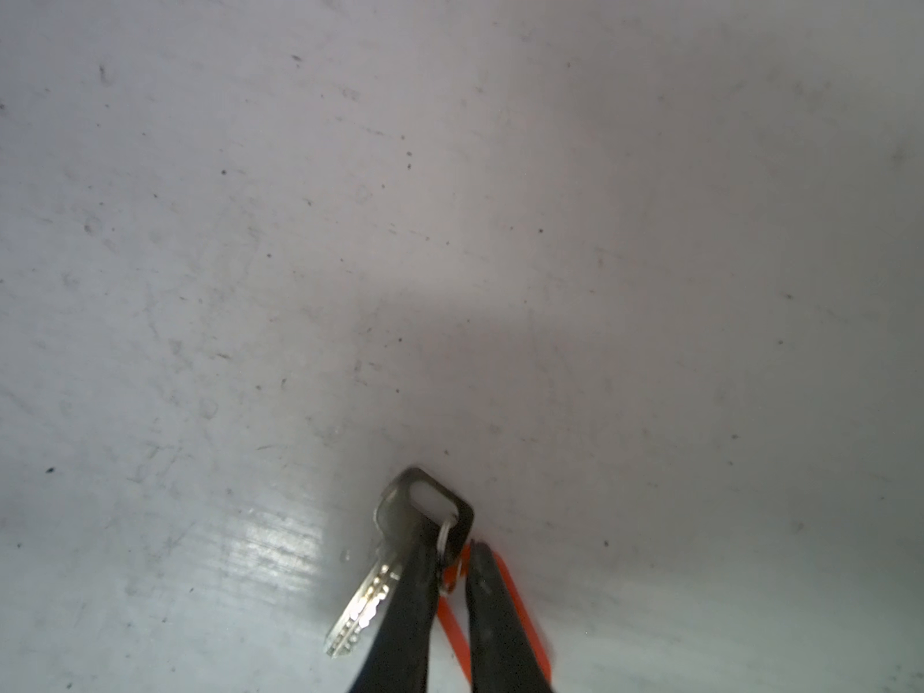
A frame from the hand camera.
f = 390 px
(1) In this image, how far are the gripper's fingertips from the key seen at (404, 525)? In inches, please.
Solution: 0.6
